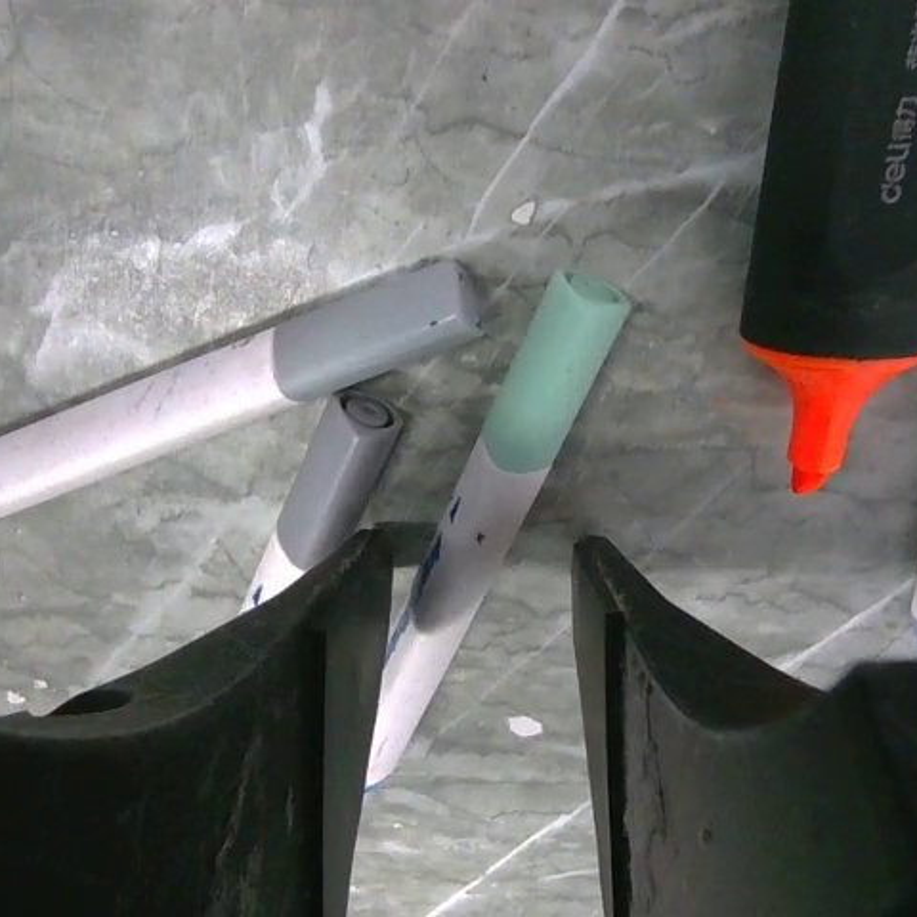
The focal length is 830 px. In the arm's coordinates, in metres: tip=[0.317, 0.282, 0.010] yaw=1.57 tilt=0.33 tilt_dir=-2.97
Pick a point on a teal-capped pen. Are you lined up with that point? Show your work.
Teal-capped pen: pixel (461, 554)
Going straight down, the gripper lands at: (479, 558)
Gap right in the image ≈ -0.002 m
Gap up in the image ≈ 0.006 m
Image right, in the arm's axes = (cos(yaw), sin(yaw)) = (cos(1.57), sin(1.57)) = (0.001, 1.000)
Image up, in the arm's axes = (-sin(yaw), cos(yaw)) = (-1.000, 0.001)
Move = gap right × image right + gap up × image up = -0.002 × (0.001, 1.000) + 0.006 × (-1.000, 0.001) = (-0.006, -0.002) m
New position = tip + move = (0.317, 0.282) + (-0.006, -0.002) = (0.311, 0.280) m
Length of the move = √((-0.006)² + (-0.002)²) = 0.006 m
Lined up (within 0.02 m)? 0.006 < 0.02, so yes
